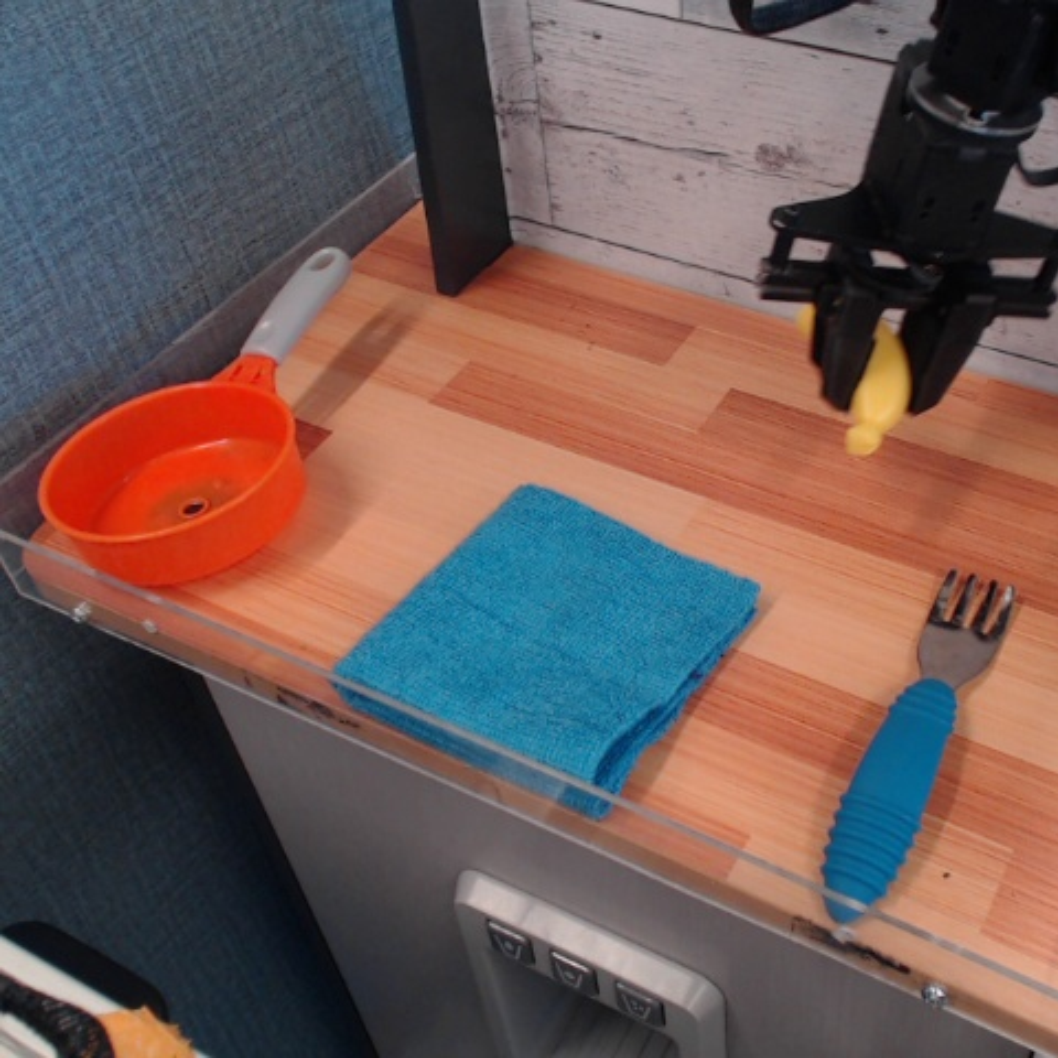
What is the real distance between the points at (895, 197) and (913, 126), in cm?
2.2
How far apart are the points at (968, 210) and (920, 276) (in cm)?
3.4
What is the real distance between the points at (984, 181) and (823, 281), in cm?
5.8
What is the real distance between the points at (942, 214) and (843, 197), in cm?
3.5
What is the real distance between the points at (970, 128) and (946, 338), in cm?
7.7
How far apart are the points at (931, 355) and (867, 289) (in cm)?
4.2
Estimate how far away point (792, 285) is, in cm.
42.3
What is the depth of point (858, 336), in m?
0.429
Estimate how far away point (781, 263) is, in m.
0.419
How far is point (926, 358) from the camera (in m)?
0.451
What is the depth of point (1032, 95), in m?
0.385
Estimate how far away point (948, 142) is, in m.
0.388
